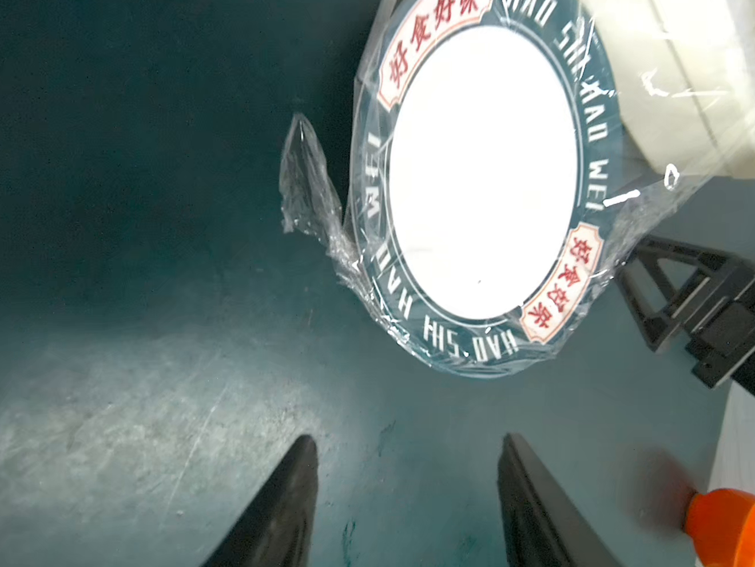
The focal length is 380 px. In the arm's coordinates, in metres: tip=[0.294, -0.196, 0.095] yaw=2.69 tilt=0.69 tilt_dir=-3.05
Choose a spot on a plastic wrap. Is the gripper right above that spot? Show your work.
Plastic wrap: at (307, 179)
Spot straight below the gripper: (294, 351)
Offset right in the image ≈ 0.007 m
Offset up in the image ≈ 0.068 m
Image right, in the arm's axes = (cos(yaw), sin(yaw)) = (cos(2.69), sin(2.69)) = (-0.900, 0.436)
Image up, in the arm's axes = (-sin(yaw), cos(yaw)) = (-0.436, -0.900)
Move = offset right × image right + offset up × image up = 0.007 × (-0.900, 0.436) + 0.068 × (-0.436, -0.900) = (-0.036, -0.058) m
Goal = tip + move = (0.294, -0.196) + (-0.036, -0.058) = (0.258, -0.254) m
Distance to move = √((-0.036)² + (-0.058)²) = 0.068 m
Lined up (within 0.02 m)? 0.068 ≥ 0.02, so no
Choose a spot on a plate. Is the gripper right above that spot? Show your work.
Plate: at (483, 166)
Spot straight below the gripper: (294, 351)
Offset right in the image ≈ 0.100 m
Offset up in the image ≈ 0.075 m
Image right, in the arm's axes = (cos(yaw), sin(yaw)) = (cos(2.69), sin(2.69)) = (-0.900, 0.436)
Image up, in the arm's axes = (-sin(yaw), cos(yaw)) = (-0.436, -0.900)
Move = offset right × image right + offset up × image up = 0.100 × (-0.900, 0.436) + 0.075 × (-0.436, -0.900) = (-0.123, -0.024) m
Goal = tip + move = (0.294, -0.196) + (-0.123, -0.024) = (0.171, -0.220) m
Distance to move = √((-0.123)² + (-0.024)²) = 0.125 m
Lined up (within 0.02 m)? 0.125 ≥ 0.02, so no
